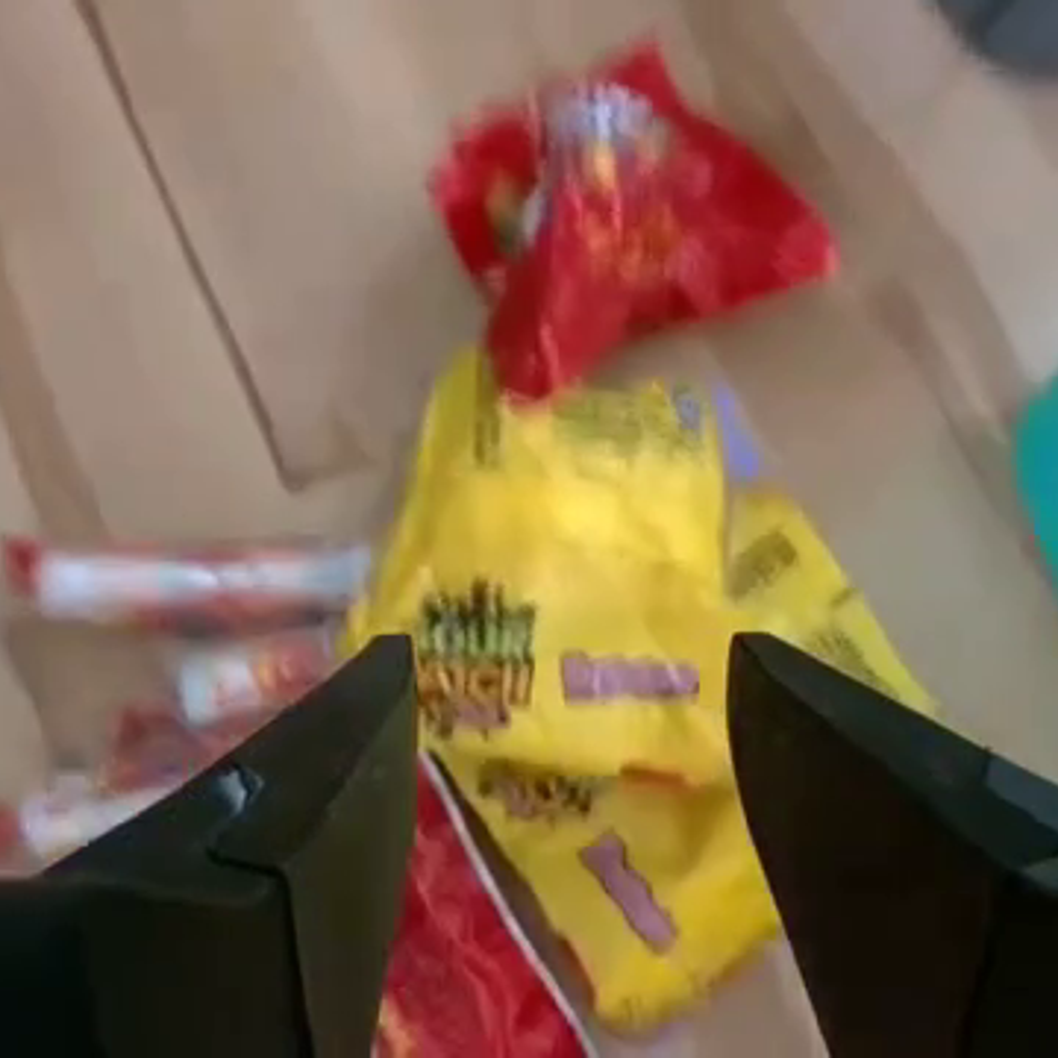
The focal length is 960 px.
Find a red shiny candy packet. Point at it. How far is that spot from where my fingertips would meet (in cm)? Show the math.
Where the fingertips would meet: pixel (598, 689), depth ≈ 10.9 cm
Red shiny candy packet: pixel (624, 221), depth ≈ 17.6 cm
Ahead = object depth - fingertip depth = 17.6 - 10.9 = 6.7 cm
Right of the fingertips ≈ 1.1 cm
Down from the fingertips ≈ -7.4 cm
Distance = √(ahead² + right² + down²) = √(6.7² + 1.1² + (-7.4)²) = 10.0 cm
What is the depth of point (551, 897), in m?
0.154
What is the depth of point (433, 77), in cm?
20.2
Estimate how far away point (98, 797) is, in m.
0.166
